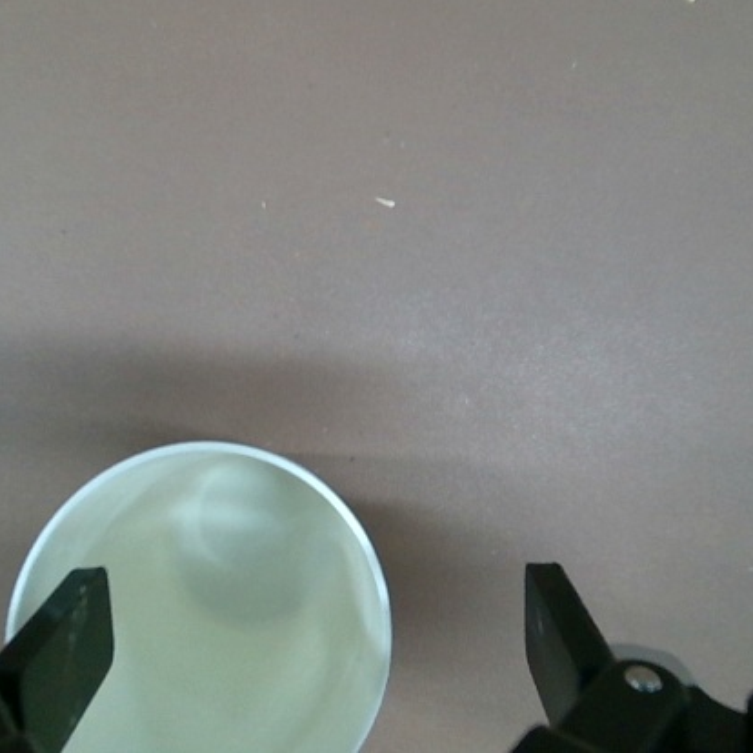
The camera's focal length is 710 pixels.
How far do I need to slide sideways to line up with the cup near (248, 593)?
left: 2.4 cm
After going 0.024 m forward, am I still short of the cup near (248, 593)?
yes
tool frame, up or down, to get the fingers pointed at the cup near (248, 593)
down
